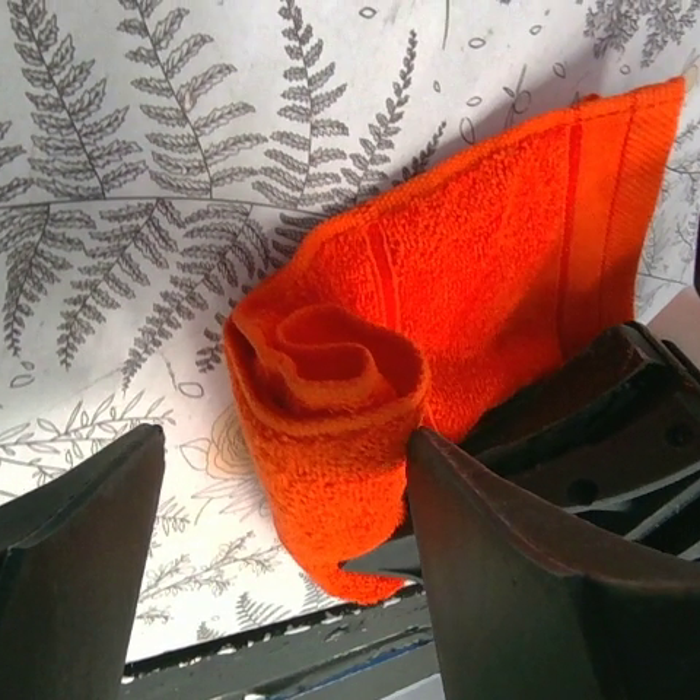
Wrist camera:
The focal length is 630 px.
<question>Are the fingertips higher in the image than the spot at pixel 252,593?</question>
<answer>yes</answer>
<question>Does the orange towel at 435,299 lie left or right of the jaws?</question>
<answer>right</answer>
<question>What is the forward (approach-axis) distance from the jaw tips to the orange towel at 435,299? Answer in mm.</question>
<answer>about 55 millimetres</answer>
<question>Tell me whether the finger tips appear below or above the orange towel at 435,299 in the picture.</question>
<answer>below</answer>
